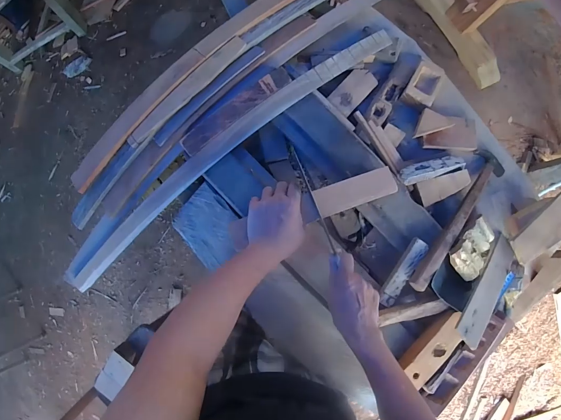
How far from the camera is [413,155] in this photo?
2.115 feet

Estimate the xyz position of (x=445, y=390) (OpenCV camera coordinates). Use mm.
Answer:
(329, 371, 533)

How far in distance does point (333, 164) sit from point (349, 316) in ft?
0.988

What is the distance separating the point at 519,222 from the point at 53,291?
1.728 metres

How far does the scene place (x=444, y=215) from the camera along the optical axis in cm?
62.5

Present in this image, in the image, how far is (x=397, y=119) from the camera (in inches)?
25.42

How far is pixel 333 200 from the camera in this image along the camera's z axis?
51.1 centimetres

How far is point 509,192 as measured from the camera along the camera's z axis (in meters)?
0.637

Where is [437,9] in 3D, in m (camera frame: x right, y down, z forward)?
(0.663, -0.978, 1.190)

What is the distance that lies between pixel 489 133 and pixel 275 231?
1.844ft

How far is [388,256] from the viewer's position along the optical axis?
636mm

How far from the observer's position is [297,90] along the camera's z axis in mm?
597

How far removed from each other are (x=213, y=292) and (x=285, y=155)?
360 mm

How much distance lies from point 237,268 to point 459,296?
44.8cm

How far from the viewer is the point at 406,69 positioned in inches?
25.05

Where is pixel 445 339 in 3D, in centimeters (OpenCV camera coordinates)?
(31.7, 25.2, 54.2)

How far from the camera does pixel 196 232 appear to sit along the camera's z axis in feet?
2.005

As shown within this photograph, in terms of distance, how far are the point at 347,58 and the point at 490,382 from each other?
156.4cm
